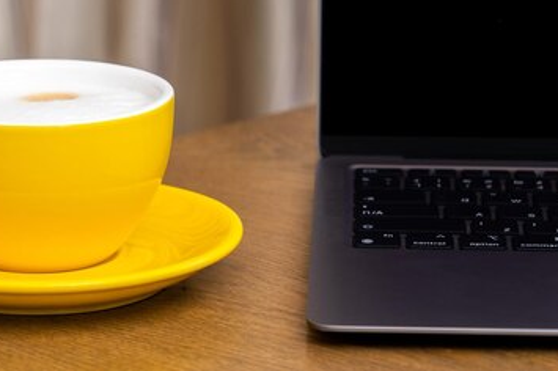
the keyboard key at (409, 225) range from camera = 78.2 centimeters
the keyboard key at (409, 225) maximum length = 4.1 centimeters
dist the cup rim at (38, 60) to the yellow coffee cup at (22, 157) = 7.7 centimeters
the milk foam z-depth = 78.2 centimeters
